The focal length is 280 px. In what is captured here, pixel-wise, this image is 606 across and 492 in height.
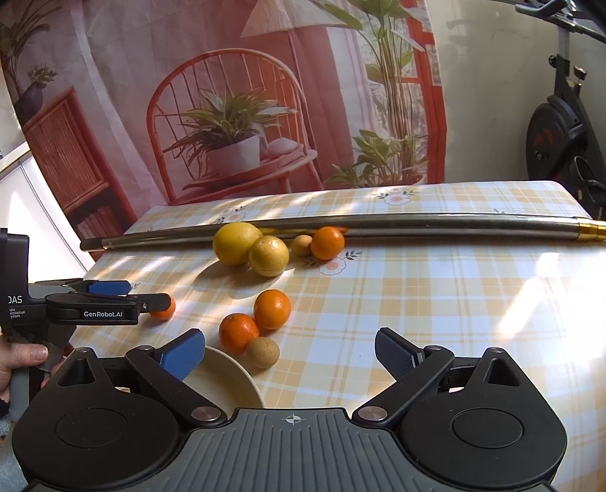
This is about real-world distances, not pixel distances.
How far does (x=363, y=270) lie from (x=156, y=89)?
60.7cm

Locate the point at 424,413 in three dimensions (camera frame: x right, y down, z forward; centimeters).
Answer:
(3.1, 3.4, 5.3)

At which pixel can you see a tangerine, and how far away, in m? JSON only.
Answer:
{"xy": [327, 242], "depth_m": 0.305}

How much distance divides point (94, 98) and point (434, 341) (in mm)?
784

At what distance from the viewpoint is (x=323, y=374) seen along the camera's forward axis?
0.214m

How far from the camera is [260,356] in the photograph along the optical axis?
221 millimetres

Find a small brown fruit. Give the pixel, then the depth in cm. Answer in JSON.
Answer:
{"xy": [263, 352], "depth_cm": 22.1}

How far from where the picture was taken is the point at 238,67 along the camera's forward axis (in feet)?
1.763

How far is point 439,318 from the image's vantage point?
0.718 ft

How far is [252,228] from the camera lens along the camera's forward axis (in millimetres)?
335

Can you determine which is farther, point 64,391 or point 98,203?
point 98,203

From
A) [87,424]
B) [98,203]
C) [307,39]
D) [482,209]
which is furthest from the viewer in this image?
[98,203]

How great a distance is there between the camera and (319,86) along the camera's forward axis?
24.46 inches

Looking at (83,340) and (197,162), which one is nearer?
(83,340)

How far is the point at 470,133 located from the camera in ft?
3.228

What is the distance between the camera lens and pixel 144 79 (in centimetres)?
48.5

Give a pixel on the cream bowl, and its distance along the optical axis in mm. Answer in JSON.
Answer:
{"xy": [231, 378], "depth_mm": 210}

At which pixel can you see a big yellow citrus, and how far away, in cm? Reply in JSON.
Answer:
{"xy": [235, 243], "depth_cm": 32.5}

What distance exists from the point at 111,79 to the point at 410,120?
83.1 cm

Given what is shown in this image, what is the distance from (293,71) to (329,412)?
728 millimetres

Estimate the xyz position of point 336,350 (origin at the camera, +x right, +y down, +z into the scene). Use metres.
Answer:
(0.038, 0.072, 0.228)
